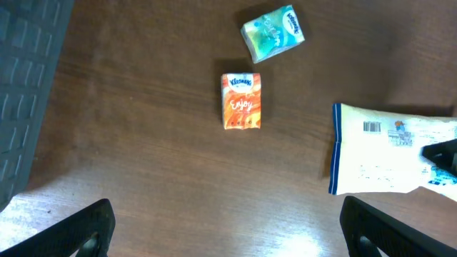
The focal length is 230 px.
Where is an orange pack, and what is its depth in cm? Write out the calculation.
Position in the image: (241, 86)
Edge pixels: (241, 73), (241, 128)
Size in pixels = 128 - 73 = 55 px
Physical size ~ 7.3 cm
Depth = focal length * physical size / size in pixels = 230 * 7.3 / 55 = 30.5 cm
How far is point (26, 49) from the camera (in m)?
0.243
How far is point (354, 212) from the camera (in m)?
0.086
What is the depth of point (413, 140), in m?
0.360
